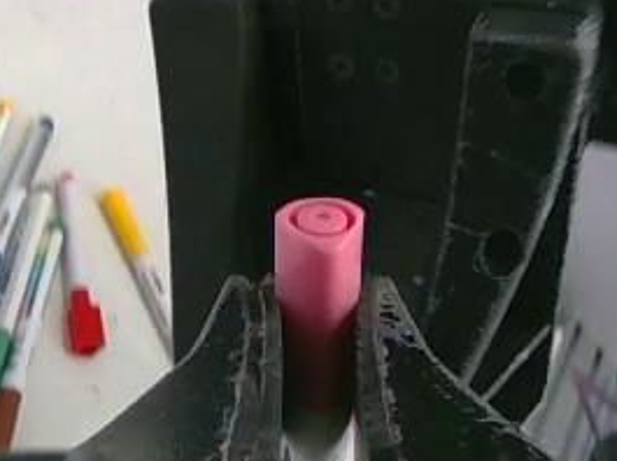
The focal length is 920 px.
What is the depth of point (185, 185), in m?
0.188
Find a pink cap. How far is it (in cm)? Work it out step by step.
Location: (320, 231)
Endpoints: (280, 305), (357, 305)
Size in pixels = 357 - 280 = 77 px
Actual size ≈ 1.1 cm
Depth = focal length * actual size / size in pixels = 920 * 1.1 / 77 = 13.1 cm
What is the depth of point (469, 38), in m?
0.173
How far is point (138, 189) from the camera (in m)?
0.525
